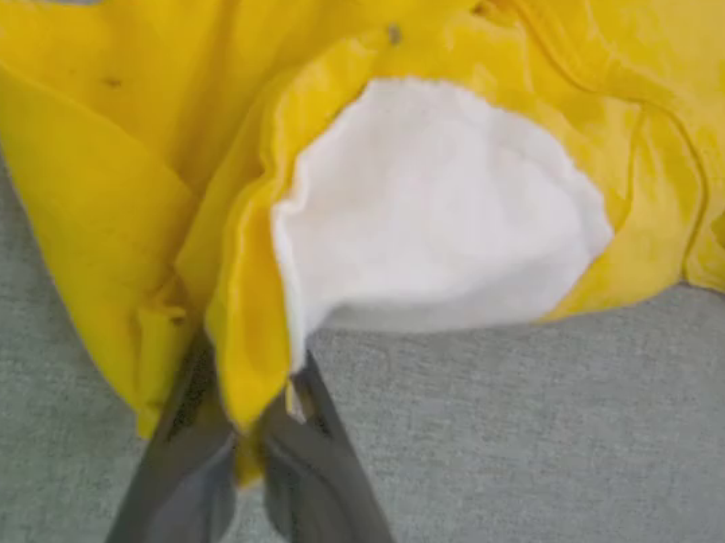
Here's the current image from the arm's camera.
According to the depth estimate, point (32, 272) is 103 millimetres from the camera.
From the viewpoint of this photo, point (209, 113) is 117 millimetres away.
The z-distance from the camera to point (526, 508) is 185 millimetres.
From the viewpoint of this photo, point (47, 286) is 104 millimetres away.
